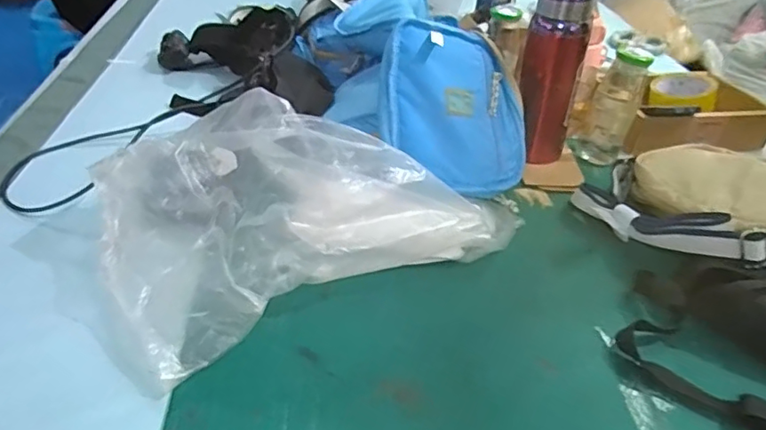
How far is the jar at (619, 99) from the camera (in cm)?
78.9
